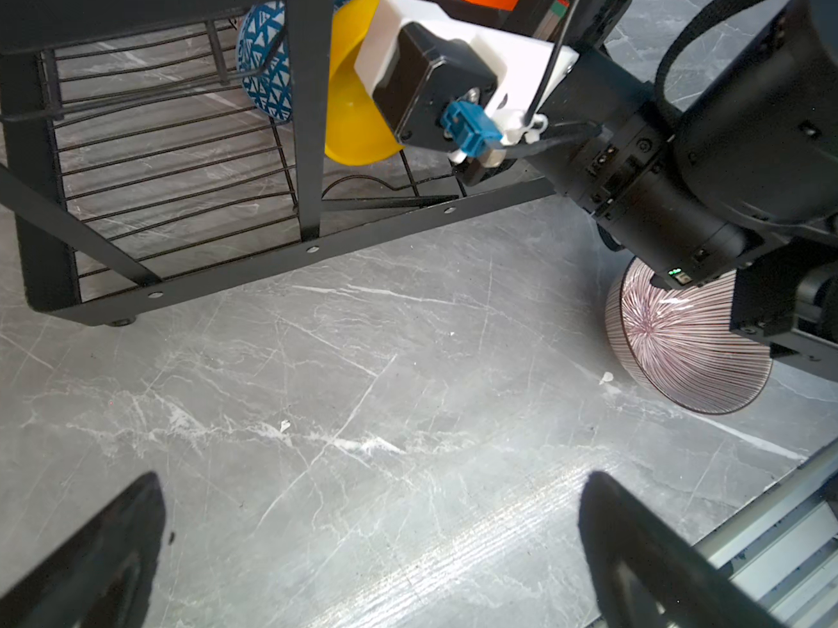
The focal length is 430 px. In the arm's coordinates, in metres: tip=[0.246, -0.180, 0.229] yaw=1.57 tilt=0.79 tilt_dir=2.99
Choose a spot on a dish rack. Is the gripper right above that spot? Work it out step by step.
Dish rack: pixel (170, 197)
Spot straight below the gripper: (332, 430)
Offset right in the image ≈ -0.125 m
Offset up in the image ≈ 0.154 m
Image right, in the arm's axes = (cos(yaw), sin(yaw)) = (cos(1.57), sin(1.57)) = (0.001, 1.000)
Image up, in the arm's axes = (-sin(yaw), cos(yaw)) = (-1.000, 0.001)
Move = offset right · image right + offset up · image up = -0.125 · (0.001, 1.000) + 0.154 · (-1.000, 0.001) = (-0.154, -0.125) m
Goal = tip + move = (0.246, -0.180) + (-0.154, -0.125) = (0.092, -0.305) m
Length of the move = √((-0.154)² + (-0.125)²) = 0.198 m
Lined up (within 0.02 m)? 0.198 ≥ 0.02, so no
